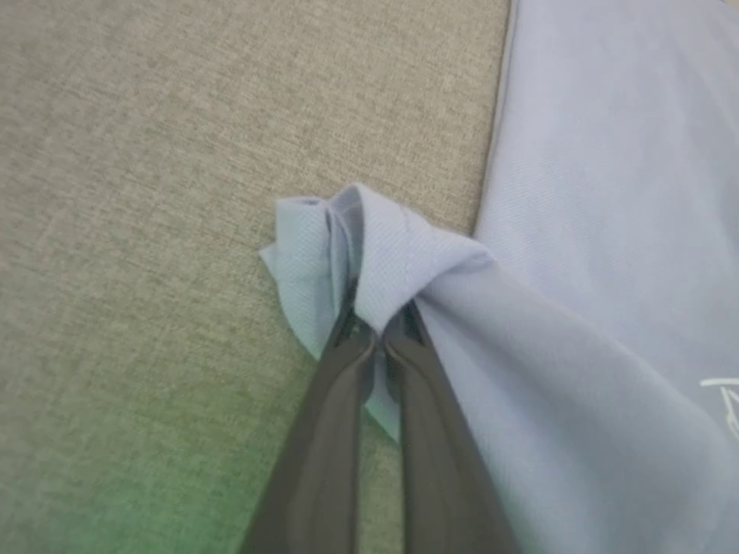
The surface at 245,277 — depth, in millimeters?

100

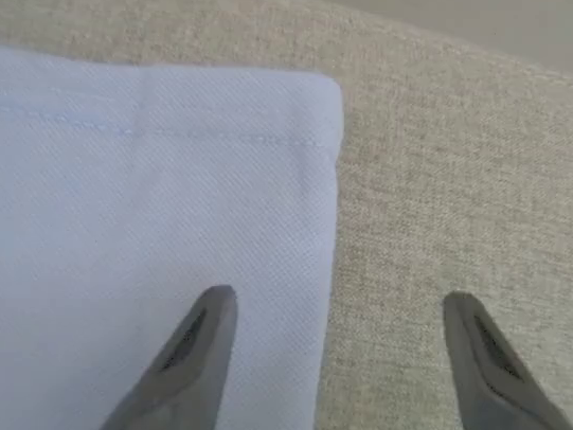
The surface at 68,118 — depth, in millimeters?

138

